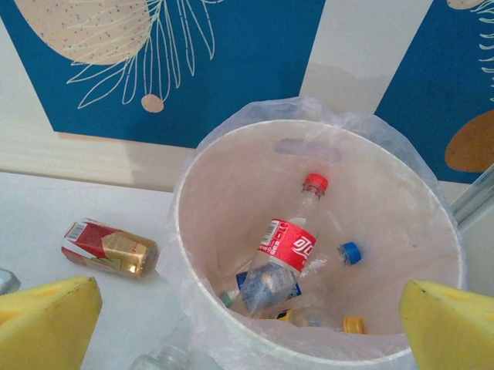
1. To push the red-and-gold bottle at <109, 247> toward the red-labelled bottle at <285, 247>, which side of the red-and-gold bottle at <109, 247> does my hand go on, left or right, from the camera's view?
left
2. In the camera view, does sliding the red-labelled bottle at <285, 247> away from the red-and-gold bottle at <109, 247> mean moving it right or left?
right
